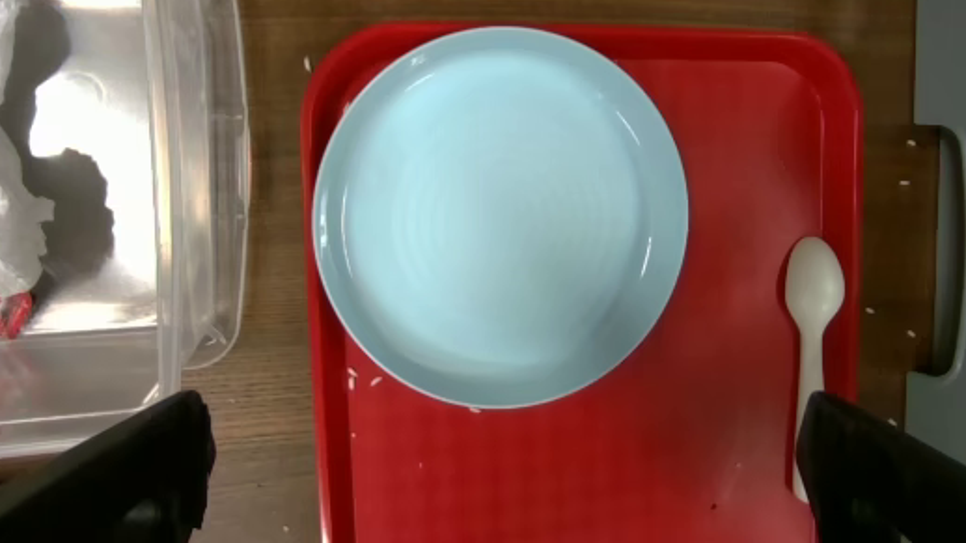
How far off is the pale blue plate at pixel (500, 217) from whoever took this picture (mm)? 312 millimeters
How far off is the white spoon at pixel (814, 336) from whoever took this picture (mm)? 349 millimeters
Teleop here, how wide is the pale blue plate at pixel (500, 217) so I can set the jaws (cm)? 18.6 centimeters
